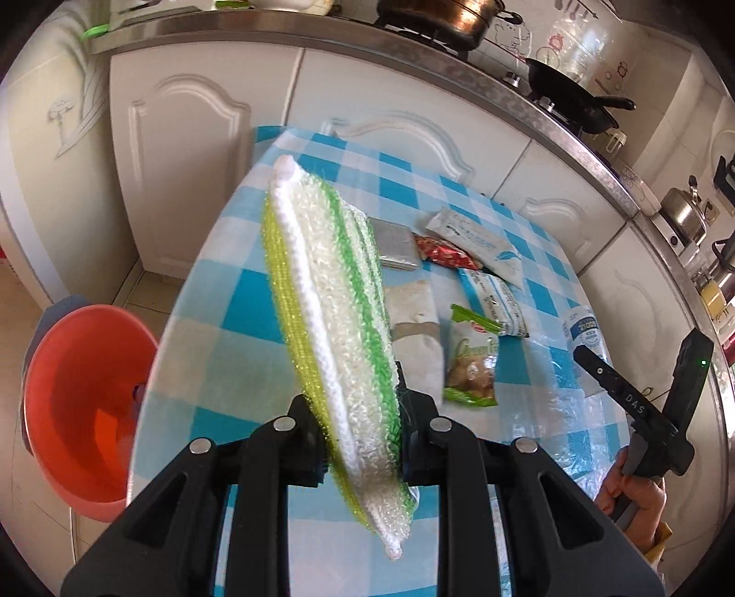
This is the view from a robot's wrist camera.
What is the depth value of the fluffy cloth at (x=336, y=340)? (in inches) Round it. About 3 in.
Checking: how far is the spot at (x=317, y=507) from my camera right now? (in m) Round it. About 0.13 m.
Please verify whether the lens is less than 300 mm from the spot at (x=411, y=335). Yes.
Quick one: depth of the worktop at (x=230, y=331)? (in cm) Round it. About 17 cm.
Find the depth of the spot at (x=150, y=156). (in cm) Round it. About 40 cm.
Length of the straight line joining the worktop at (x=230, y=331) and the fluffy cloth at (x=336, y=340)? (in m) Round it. About 0.13 m.
